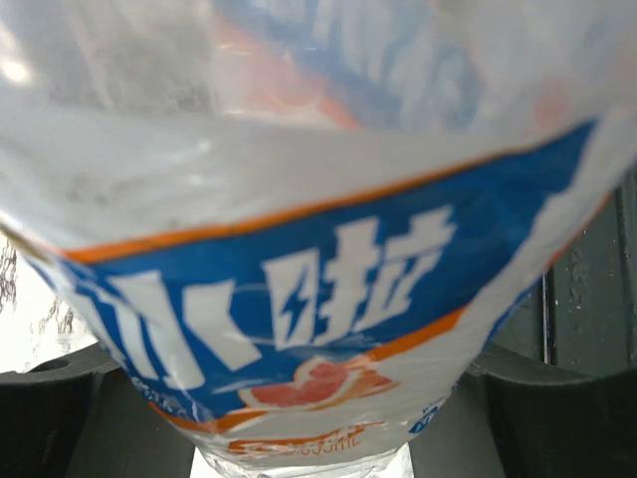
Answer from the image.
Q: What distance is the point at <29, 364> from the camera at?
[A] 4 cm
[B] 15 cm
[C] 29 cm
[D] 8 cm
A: [C] 29 cm
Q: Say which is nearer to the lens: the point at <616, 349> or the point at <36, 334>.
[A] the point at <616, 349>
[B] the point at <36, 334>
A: [A] the point at <616, 349>
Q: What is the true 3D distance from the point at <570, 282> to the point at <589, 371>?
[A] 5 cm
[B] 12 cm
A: [A] 5 cm
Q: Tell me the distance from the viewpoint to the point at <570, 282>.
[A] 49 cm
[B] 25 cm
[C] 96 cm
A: [B] 25 cm
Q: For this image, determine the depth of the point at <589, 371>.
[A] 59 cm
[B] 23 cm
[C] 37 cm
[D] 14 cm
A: [B] 23 cm
